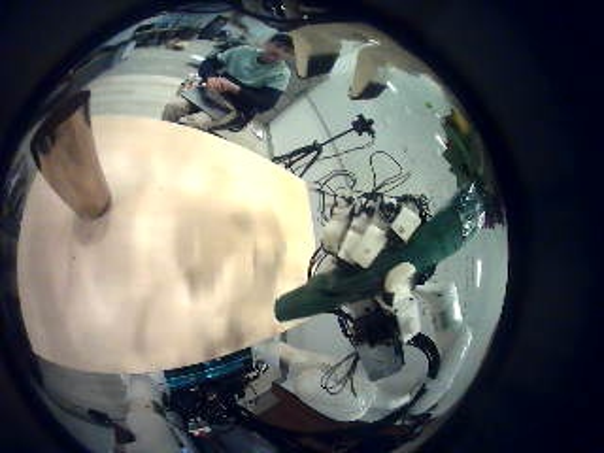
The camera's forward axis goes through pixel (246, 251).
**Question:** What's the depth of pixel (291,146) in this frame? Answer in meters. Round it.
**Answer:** Maybe 1.40 meters.

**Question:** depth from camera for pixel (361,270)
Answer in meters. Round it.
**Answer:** Maybe 0.10 meters.

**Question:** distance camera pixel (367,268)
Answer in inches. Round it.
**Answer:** It's roughly 4 inches from the lens.

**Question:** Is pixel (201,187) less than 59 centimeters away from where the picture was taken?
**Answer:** yes

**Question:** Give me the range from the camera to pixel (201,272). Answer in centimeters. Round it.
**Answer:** I'd estimate 37 centimeters.

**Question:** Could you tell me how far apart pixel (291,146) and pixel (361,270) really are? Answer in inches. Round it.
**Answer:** Estimated: 73 inches.

